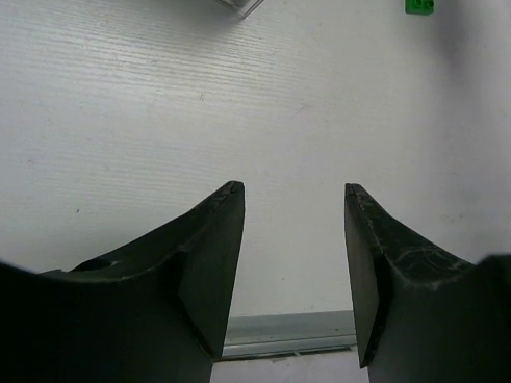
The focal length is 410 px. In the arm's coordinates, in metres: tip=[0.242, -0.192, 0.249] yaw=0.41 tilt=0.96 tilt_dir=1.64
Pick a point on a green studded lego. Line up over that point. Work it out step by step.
Green studded lego: at (420, 3)
Spot straight below the gripper: (187, 163)
Gap right in the image ≈ 0.239 m
Gap up in the image ≈ 0.171 m
Image right, in the arm's axes = (cos(yaw), sin(yaw)) = (cos(0.41), sin(0.41)) = (0.917, 0.399)
Image up, in the arm's axes = (-sin(yaw), cos(yaw)) = (-0.399, 0.917)
Move = gap right × image right + gap up × image up = 0.239 × (0.917, 0.399) + 0.171 × (-0.399, 0.917) = (0.151, 0.252) m
New position = tip + move = (0.242, -0.192) + (0.151, 0.252) = (0.393, 0.060) m
Length of the move = √(0.151² + 0.252²) = 0.294 m
Already lined up (within 0.02 m)? 0.294 ≥ 0.02, so no
